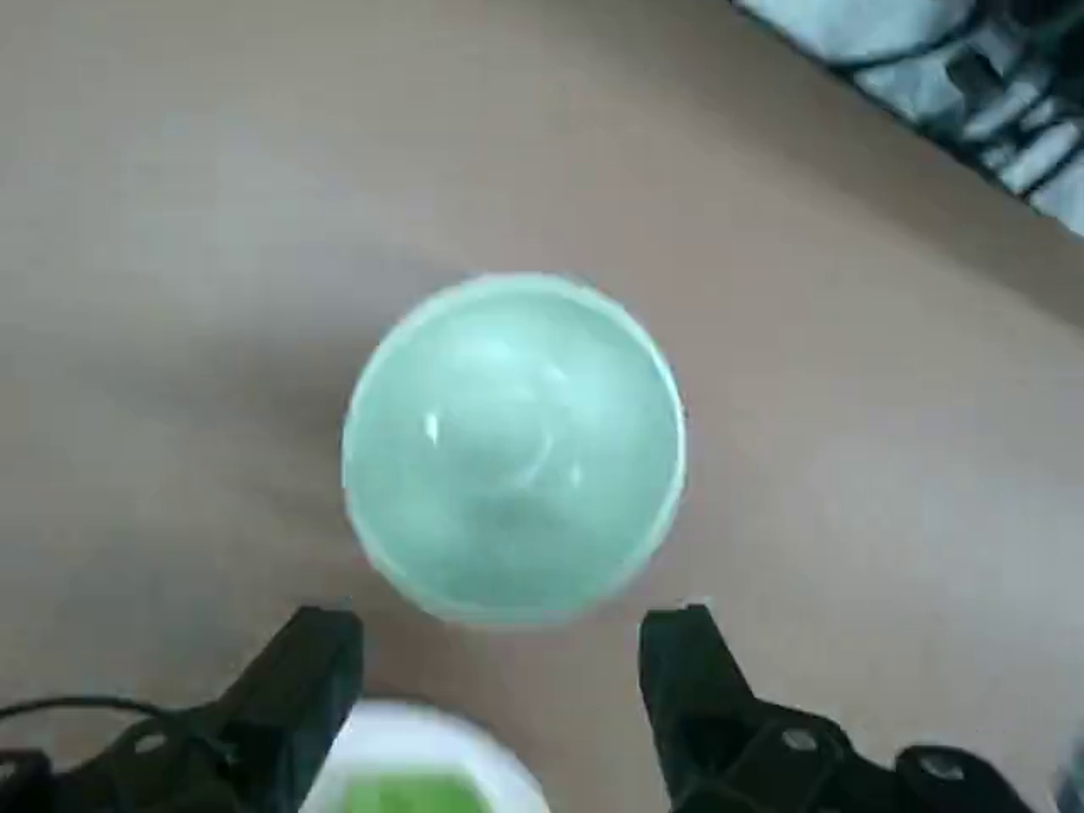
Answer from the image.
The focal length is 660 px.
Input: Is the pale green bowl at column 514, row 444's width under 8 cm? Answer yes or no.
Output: No.
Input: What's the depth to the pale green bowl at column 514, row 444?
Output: 26.8 cm.
